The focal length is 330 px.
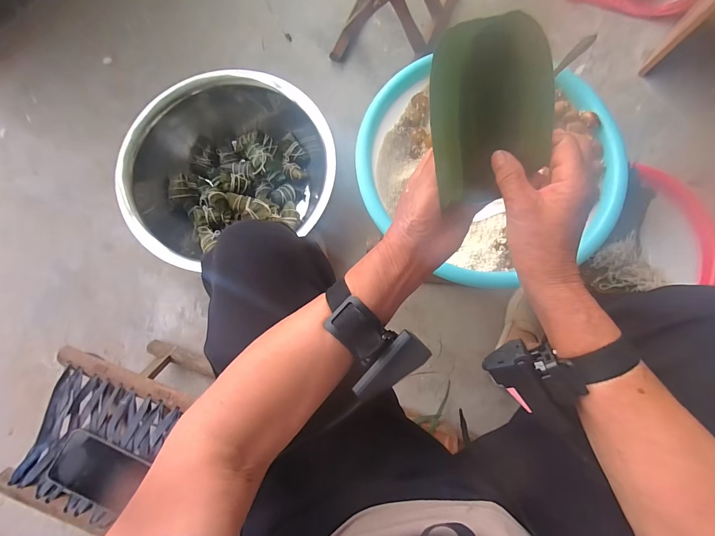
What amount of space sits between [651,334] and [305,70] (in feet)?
3.133

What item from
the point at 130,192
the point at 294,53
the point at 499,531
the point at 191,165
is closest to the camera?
the point at 499,531

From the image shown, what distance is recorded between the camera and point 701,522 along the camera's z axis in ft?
0.684

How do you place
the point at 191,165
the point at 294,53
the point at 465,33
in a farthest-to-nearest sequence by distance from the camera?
the point at 294,53 > the point at 191,165 > the point at 465,33

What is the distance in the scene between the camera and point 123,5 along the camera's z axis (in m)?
0.990

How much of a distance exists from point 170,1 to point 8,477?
1249mm

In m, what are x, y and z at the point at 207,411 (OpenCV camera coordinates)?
(-0.108, 0.104, 0.242)

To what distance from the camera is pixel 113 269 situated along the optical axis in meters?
0.824

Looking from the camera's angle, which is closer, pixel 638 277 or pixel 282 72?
pixel 638 277

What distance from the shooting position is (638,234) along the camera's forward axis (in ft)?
2.549

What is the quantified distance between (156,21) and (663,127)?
146.9 cm

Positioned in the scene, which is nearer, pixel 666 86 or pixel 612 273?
pixel 612 273

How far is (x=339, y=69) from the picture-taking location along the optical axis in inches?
36.32

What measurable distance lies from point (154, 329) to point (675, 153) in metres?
1.389

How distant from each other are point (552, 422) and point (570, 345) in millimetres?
67

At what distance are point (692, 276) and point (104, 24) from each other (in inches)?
65.21

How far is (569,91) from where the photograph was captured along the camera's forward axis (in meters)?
0.487

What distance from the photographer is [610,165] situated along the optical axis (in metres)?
0.466

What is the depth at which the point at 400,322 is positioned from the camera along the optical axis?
77.9 centimetres

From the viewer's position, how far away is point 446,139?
267mm

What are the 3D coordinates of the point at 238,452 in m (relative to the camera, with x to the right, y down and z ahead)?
(-0.084, 0.130, 0.235)

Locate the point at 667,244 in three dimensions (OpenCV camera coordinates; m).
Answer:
(0.689, -0.051, 0.744)
